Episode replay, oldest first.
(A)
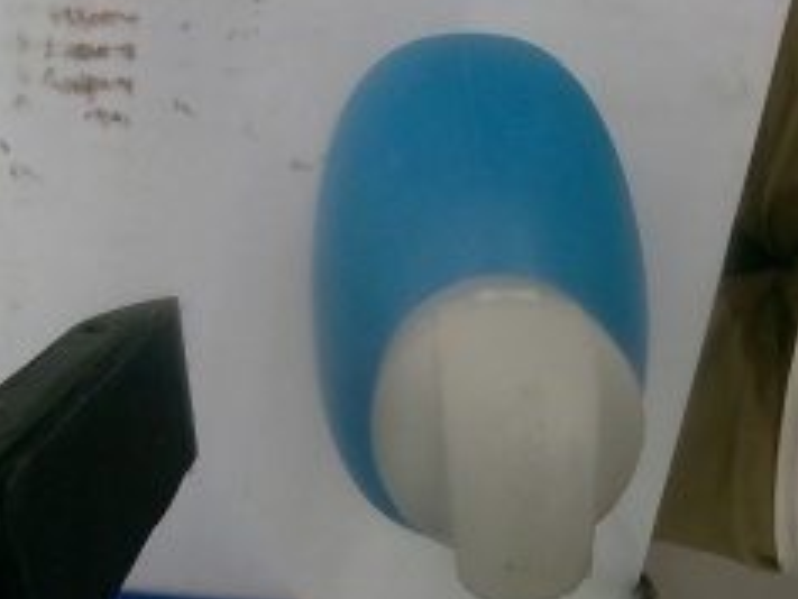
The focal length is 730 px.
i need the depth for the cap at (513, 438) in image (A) ~80 mm
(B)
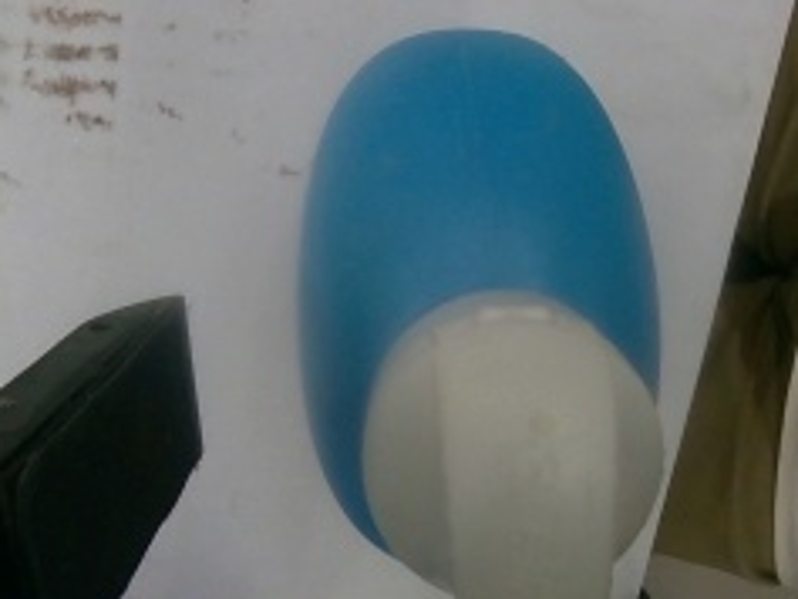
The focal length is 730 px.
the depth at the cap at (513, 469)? ~72 mm
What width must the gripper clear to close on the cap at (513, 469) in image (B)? ~33 mm
